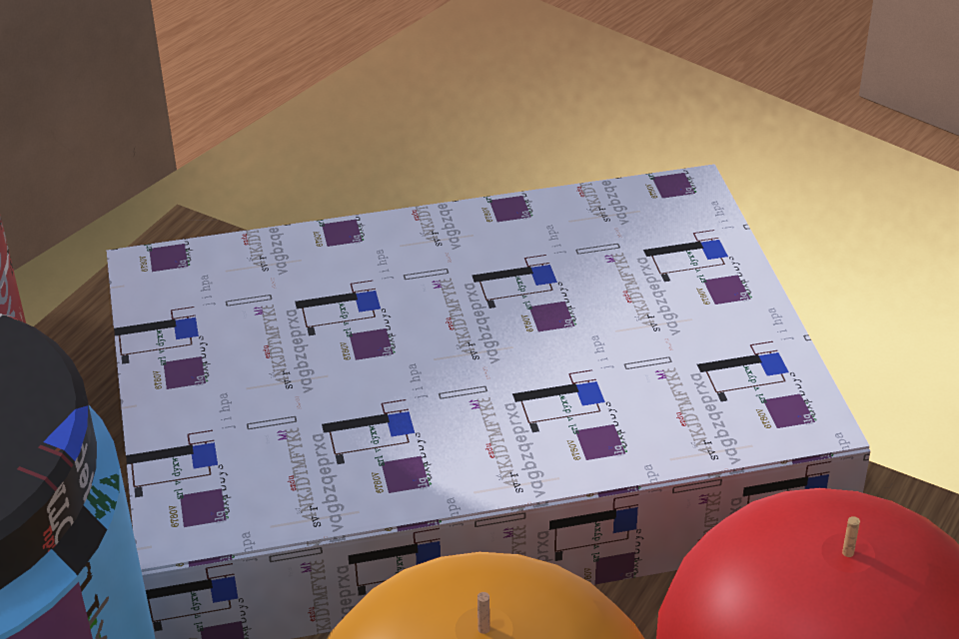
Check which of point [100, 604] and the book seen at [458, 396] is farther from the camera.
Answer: the book seen at [458, 396]
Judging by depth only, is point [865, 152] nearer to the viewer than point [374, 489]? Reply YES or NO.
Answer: NO
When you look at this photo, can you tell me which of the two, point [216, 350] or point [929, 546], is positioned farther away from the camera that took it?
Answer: point [216, 350]
